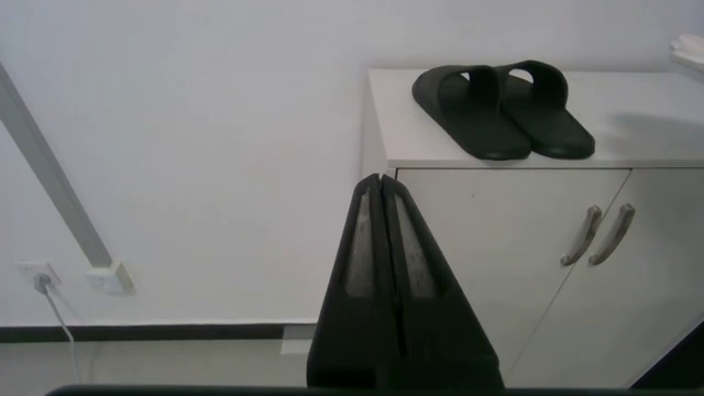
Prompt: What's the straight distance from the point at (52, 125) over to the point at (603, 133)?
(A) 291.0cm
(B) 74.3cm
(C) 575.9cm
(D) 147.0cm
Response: B

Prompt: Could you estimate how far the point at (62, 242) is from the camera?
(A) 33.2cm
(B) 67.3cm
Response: B

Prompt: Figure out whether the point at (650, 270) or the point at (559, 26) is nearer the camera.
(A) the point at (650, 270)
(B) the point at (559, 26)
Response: A

